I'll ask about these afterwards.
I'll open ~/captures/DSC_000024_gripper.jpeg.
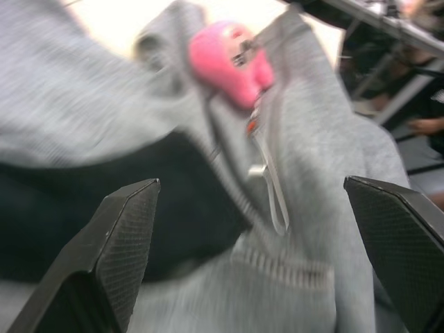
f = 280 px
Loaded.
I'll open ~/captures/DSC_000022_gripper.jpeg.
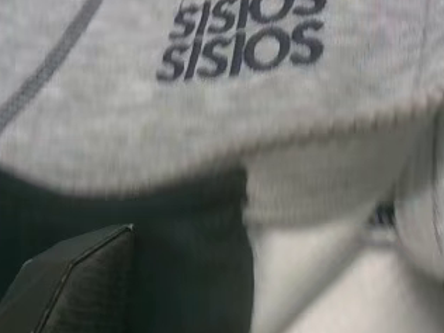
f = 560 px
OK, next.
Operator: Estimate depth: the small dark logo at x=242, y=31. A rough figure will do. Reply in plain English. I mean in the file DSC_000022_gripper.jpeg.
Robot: About 5 inches from the camera.
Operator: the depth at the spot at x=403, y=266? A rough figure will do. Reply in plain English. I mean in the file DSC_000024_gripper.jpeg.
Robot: The camera is 3 inches from the spot at x=403, y=266.
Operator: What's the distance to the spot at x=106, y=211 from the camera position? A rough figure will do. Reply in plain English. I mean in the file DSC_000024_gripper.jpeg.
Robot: It's roughly 3 inches from the lens.
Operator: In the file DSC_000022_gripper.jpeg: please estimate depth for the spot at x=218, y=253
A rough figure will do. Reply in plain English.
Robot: Somewhere near 4 inches.
